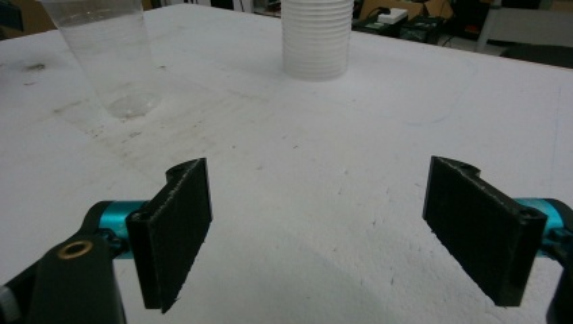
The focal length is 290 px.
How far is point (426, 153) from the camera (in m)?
0.200
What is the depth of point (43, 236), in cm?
15.5
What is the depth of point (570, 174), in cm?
18.0
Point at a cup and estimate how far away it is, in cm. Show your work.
Location: (100, 24)
Edges: (80, 64), (143, 26)
Span in pixels = sqrt((143 - 80)**2 + (64 - 26)**2) = 74 px
Actual span ~ 5.6 cm
Depth = focal length * actual span / span in pixels = 290 * 5.6 / 74 = 21.9 cm
